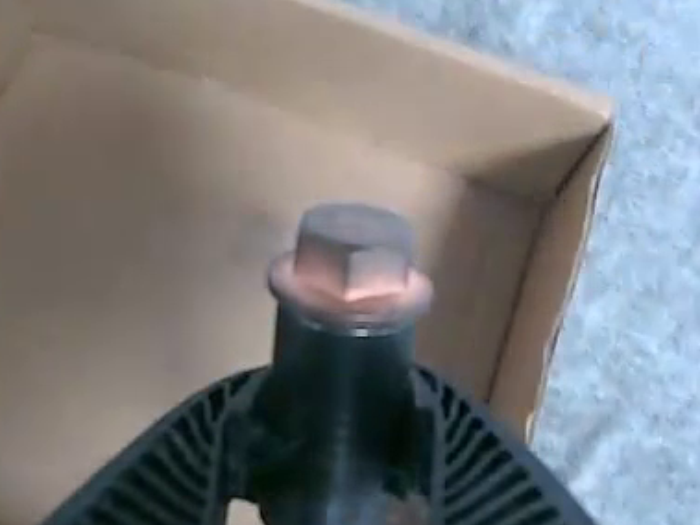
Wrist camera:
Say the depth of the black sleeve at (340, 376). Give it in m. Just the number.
0.099

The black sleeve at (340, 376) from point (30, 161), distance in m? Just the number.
0.158

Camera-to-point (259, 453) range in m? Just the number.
0.109

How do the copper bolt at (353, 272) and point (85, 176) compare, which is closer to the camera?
copper bolt at (353, 272)

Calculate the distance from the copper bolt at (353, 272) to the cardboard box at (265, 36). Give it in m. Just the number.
0.124

